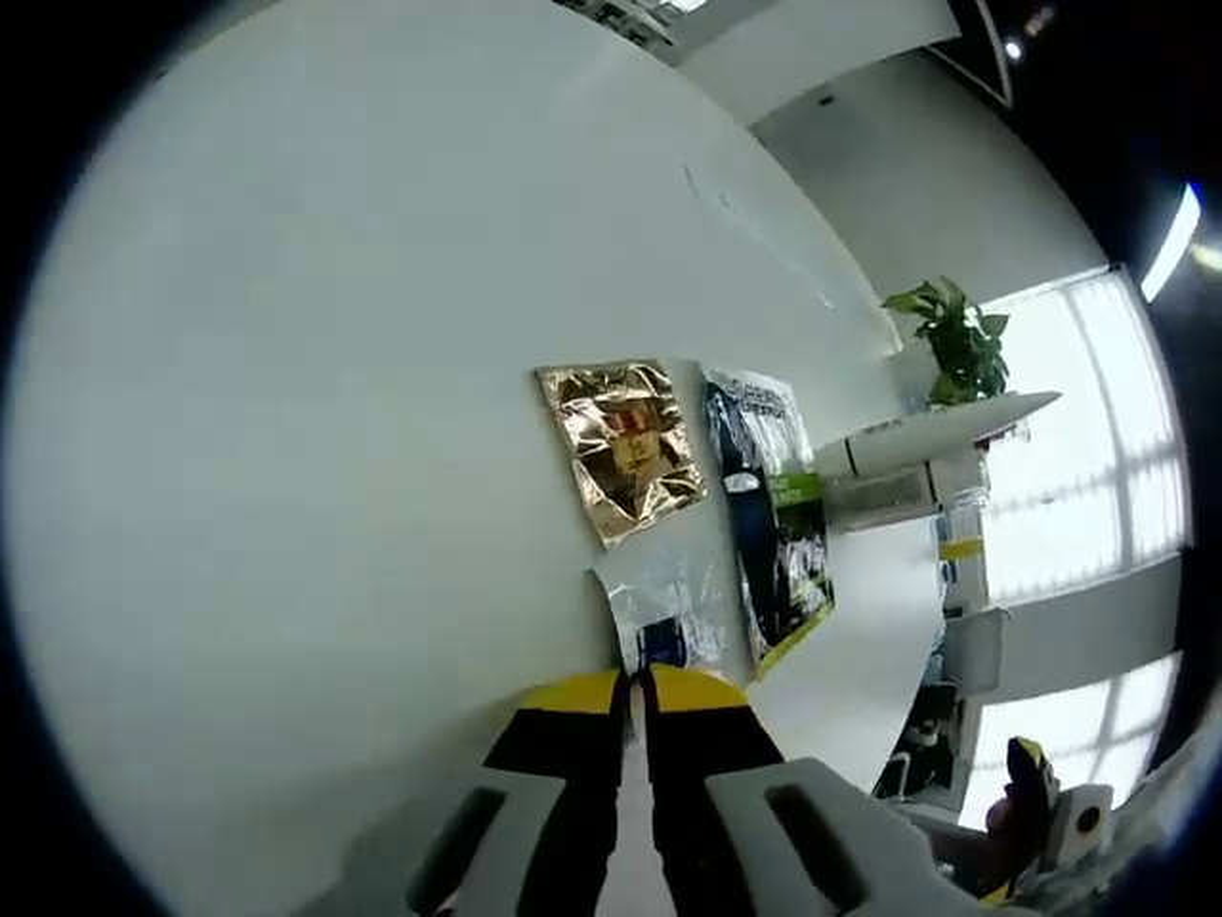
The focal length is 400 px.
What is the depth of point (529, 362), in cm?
12.6
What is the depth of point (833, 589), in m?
0.24
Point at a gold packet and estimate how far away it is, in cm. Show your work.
Position in the image: (617, 409)
Edges: (600, 366), (655, 521)
Size in the image = √((655 − 600)² + (521 − 366)²) = 164 px
True size ≈ 6.1 cm
Depth = focal length × true size ÷ size in the image = 400 × 6.1 ÷ 164 = 14.9 cm
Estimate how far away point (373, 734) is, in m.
0.07
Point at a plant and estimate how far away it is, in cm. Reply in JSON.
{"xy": [965, 377], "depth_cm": 69.8}
